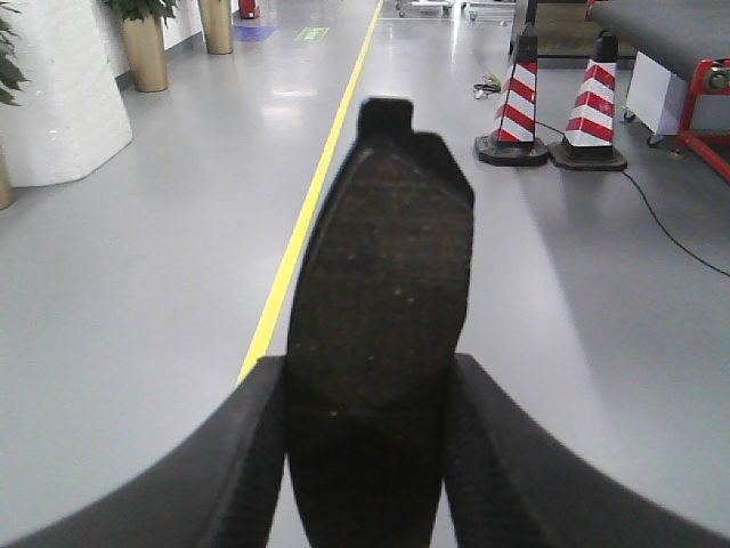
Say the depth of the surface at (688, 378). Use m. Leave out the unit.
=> 1.609
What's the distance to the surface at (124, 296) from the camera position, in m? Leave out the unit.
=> 1.962
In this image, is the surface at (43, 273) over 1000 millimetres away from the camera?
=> yes
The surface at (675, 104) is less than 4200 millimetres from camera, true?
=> yes
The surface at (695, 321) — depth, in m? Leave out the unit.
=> 1.827
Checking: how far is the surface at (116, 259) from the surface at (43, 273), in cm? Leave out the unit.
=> 24.9
